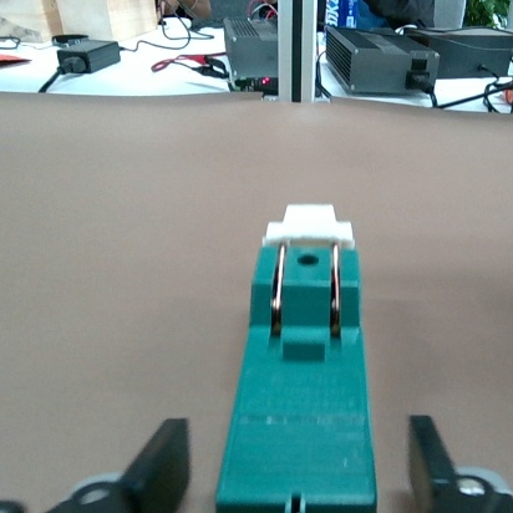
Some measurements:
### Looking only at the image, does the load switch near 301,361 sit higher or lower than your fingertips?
Higher

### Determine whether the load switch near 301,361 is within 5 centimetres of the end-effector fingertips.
Yes

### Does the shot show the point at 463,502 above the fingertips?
No

